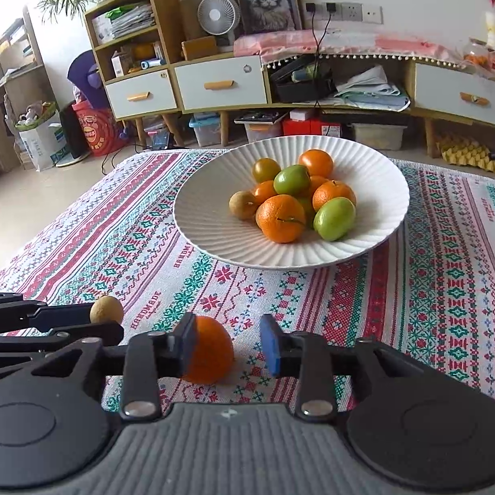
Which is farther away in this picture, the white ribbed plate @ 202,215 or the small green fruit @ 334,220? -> The white ribbed plate
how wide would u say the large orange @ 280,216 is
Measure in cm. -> 4 centimetres
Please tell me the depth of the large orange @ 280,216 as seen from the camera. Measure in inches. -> 9 inches
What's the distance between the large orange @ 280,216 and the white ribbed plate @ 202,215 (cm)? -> 8 centimetres
